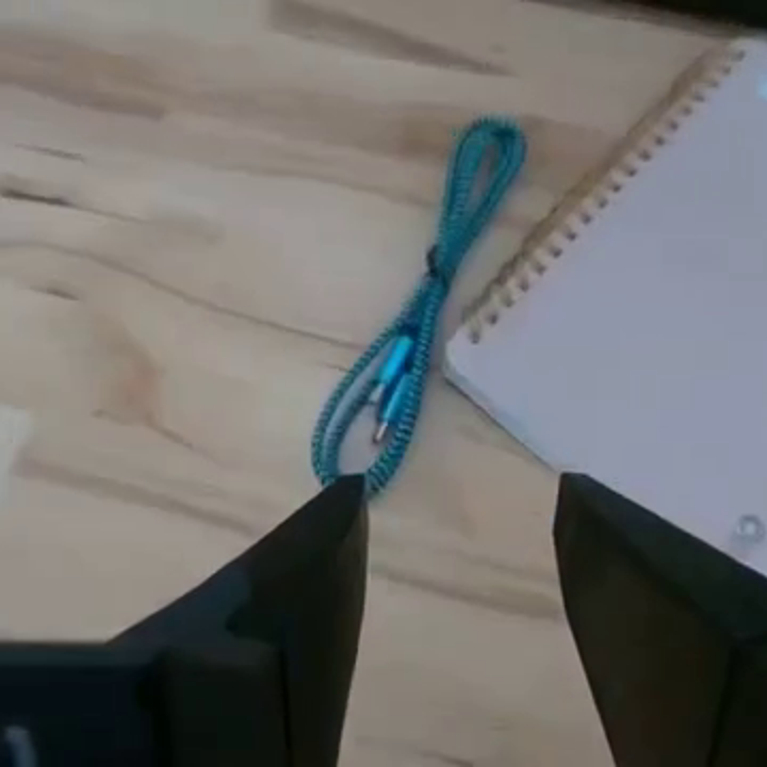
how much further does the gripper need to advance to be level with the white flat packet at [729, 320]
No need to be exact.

About 12 cm, forward only.

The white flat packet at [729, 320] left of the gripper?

No.

